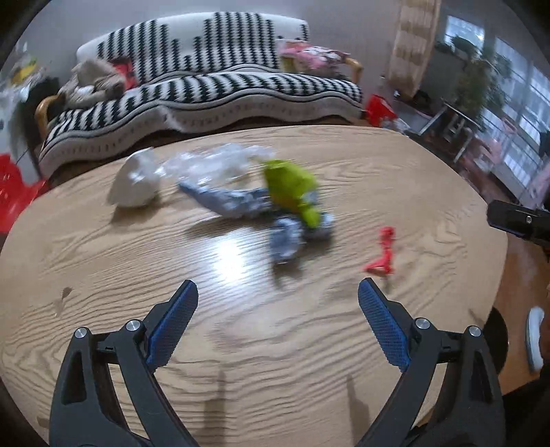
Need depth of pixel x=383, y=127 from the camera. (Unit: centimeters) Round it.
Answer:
around 194cm
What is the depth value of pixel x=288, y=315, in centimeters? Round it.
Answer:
around 17cm
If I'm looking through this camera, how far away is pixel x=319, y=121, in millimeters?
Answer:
around 958mm
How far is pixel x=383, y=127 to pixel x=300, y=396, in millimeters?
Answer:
around 2467mm
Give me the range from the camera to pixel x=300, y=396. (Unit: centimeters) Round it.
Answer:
around 12cm
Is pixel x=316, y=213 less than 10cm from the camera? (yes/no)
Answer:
no
